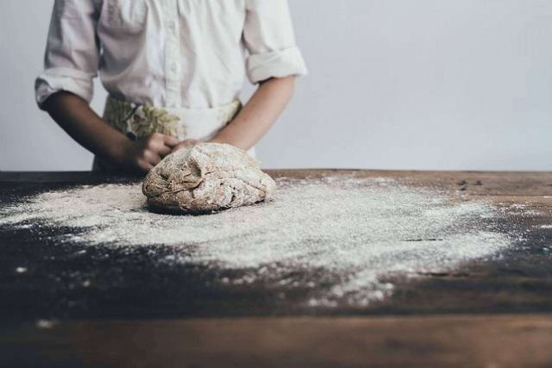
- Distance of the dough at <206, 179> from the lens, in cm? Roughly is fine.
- 165 centimetres.
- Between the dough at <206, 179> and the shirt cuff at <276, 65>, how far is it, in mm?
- 583 millimetres.
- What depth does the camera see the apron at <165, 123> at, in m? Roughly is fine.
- 2.09 metres.
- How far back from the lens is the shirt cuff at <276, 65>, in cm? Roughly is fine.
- 216 centimetres.
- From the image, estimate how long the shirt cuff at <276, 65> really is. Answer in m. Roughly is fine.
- 0.13 metres.
